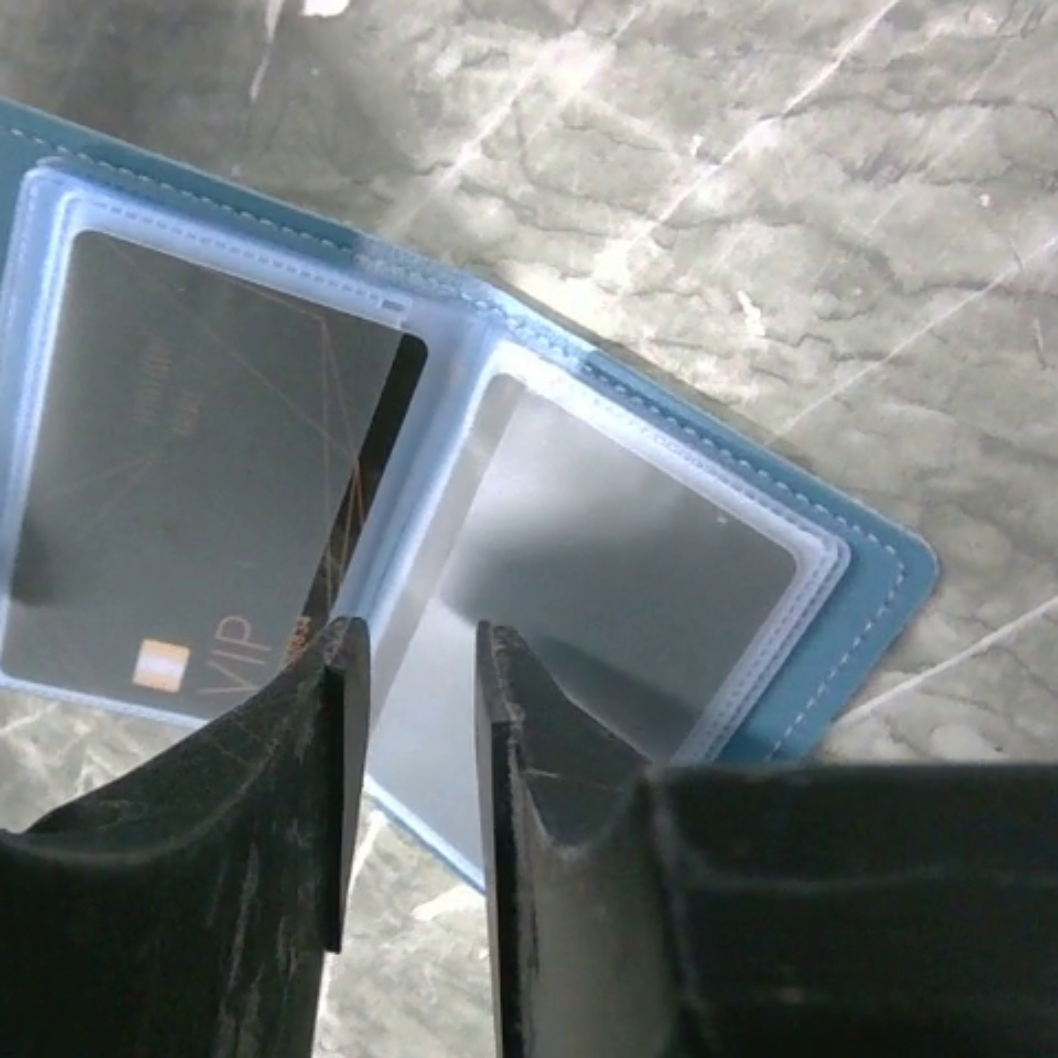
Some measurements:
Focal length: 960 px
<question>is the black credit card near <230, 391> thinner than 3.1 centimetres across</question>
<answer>no</answer>
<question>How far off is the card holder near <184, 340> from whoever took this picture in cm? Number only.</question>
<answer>14.3</answer>
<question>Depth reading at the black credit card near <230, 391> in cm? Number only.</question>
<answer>14.7</answer>
